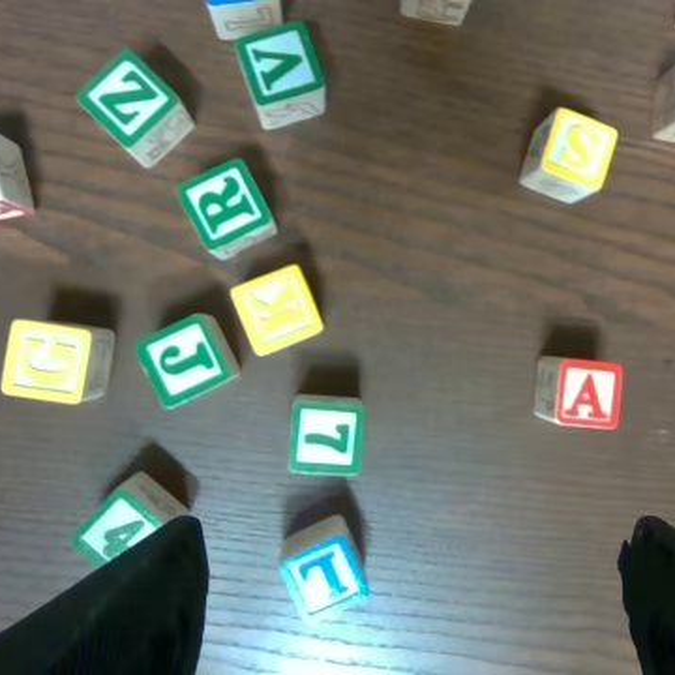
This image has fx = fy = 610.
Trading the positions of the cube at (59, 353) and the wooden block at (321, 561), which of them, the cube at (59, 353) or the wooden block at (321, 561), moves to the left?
The wooden block.
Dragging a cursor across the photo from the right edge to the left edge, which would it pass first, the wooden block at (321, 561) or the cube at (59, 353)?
The wooden block.
